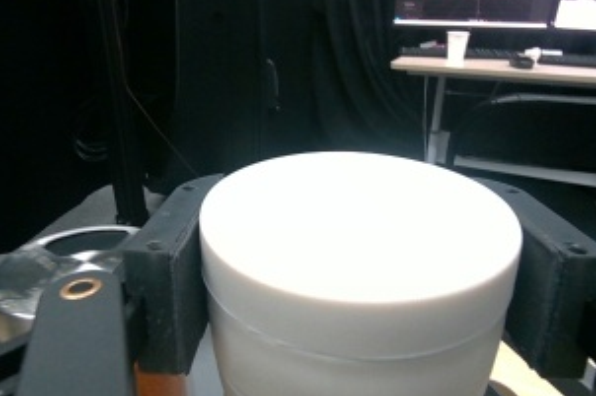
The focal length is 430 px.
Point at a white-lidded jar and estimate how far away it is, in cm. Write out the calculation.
Position in the image: (360, 266)
Opposite edges: (206, 282), (514, 282)
Span in the image = 514 - 206 = 308 px
True span ~ 5.1 cm
Depth = focal length * true span / span in the image = 430 * 5.1 / 308 = 7.1 cm
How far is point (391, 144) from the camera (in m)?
2.357
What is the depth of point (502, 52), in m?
1.713
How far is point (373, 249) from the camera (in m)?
0.070
